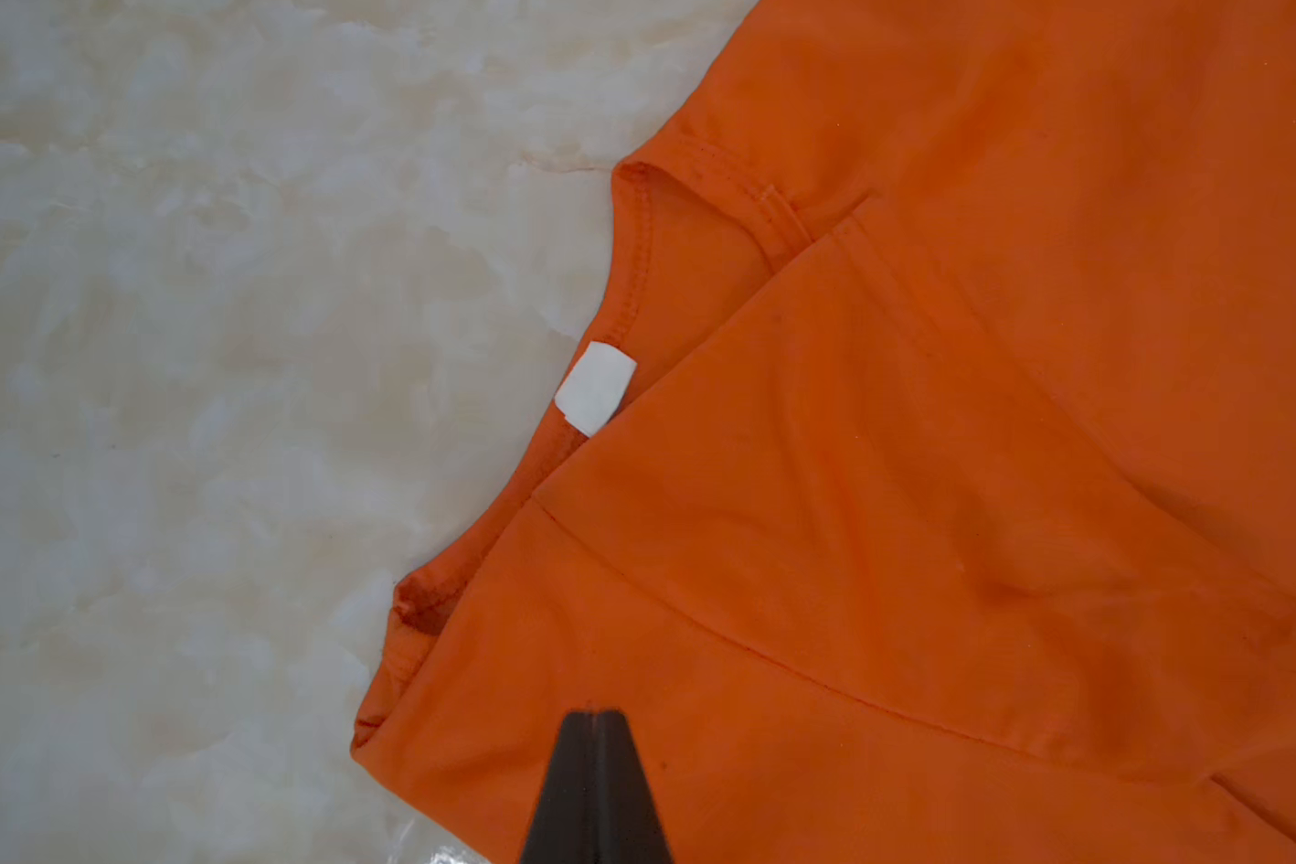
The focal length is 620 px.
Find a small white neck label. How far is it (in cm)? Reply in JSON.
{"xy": [596, 385], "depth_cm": 19.3}
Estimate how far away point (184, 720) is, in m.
0.196
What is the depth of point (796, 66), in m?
0.198
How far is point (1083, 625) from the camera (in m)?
0.159
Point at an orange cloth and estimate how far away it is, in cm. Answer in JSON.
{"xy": [1040, 309], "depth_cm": 18.0}
